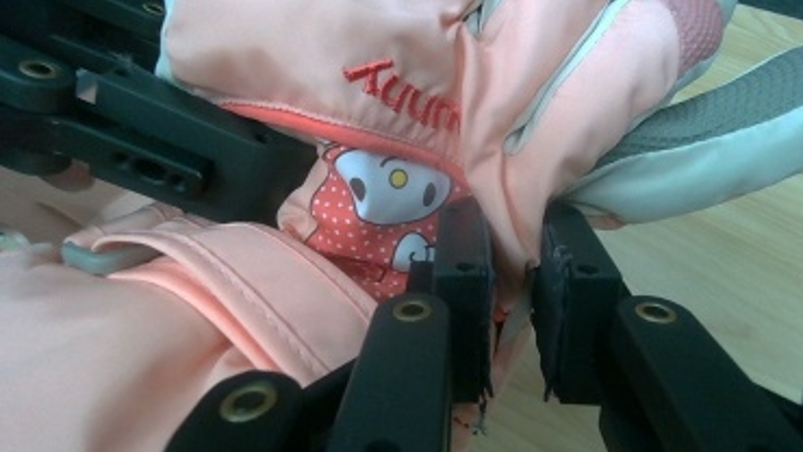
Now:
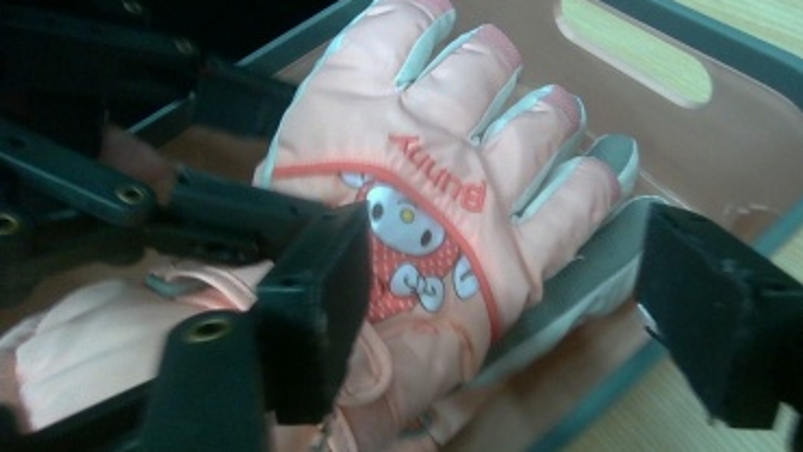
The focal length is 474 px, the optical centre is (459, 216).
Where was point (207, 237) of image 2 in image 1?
moved
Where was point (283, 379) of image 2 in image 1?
on the gripper
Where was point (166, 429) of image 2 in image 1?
on the gripper
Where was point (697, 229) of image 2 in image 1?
on the gripper
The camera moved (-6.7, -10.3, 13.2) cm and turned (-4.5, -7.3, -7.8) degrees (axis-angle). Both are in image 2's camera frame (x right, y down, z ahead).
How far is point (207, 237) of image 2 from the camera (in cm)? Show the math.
Same point in image 1: it moved, so can't triangulate
Depth by eye ≈ 9.8 cm
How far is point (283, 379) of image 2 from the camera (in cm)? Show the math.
Same point in image 1: it moves with the camera, so can't triangulate
Depth by eye ≈ 7.2 cm
